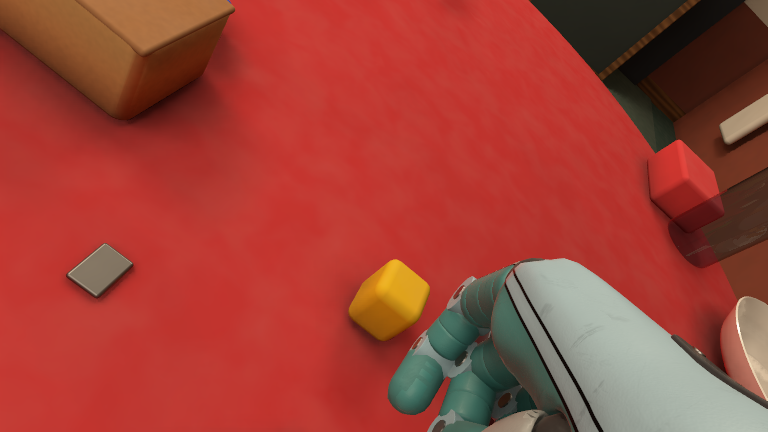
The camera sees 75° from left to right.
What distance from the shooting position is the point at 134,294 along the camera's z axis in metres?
0.298

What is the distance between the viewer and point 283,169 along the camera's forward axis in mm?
417

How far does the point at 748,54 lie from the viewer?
12.612 ft

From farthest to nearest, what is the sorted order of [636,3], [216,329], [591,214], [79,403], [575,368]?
[636,3] → [591,214] → [216,329] → [79,403] → [575,368]

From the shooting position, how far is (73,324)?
0.890 feet

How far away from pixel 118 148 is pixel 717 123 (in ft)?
14.479

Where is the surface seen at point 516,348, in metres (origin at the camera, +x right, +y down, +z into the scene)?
(0.030, 0.030, 0.114)

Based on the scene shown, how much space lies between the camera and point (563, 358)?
3.86 inches

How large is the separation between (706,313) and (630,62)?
397.0 cm

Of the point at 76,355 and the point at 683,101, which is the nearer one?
the point at 76,355

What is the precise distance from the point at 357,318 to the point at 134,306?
5.83 inches

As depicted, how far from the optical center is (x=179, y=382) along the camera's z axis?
28.6 centimetres

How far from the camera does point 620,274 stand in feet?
2.157

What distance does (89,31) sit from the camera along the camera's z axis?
30.8 cm

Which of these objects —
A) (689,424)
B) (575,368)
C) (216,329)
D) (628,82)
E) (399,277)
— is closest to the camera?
(689,424)

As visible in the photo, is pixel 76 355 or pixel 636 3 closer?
pixel 76 355

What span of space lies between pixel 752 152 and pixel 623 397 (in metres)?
3.948

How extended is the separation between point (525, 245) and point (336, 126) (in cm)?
25.1

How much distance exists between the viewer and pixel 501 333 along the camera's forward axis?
0.122 m

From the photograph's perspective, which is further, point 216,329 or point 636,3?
point 636,3

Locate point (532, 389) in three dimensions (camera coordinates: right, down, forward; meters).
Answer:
(0.031, 0.037, 0.106)

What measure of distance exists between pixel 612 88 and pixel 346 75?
3795 mm

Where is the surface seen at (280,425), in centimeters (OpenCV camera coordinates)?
(-6.3, 12.8, 30.6)
